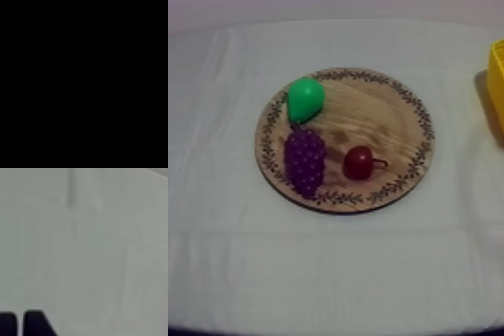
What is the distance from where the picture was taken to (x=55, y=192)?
53.0 centimetres

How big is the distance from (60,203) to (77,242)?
7.2 cm

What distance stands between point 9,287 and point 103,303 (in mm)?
100

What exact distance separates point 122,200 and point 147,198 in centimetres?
5.5

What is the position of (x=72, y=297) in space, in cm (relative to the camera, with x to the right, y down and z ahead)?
(-1.1, 4.6, 40.3)

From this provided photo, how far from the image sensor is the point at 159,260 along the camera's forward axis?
0.510 metres

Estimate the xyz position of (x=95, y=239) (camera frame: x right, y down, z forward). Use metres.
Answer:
(0.014, -0.015, 0.485)

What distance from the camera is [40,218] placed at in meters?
0.474

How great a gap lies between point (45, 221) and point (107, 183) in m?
0.165

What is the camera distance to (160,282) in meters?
0.475

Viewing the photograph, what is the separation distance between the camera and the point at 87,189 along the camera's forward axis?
0.564 metres

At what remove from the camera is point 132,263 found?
482 millimetres

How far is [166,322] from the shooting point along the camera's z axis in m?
0.427

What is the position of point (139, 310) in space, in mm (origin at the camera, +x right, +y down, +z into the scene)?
(60, 62, 427)

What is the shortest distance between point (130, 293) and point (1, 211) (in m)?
0.174

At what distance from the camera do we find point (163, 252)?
1.733 feet

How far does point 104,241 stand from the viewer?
1.612 feet
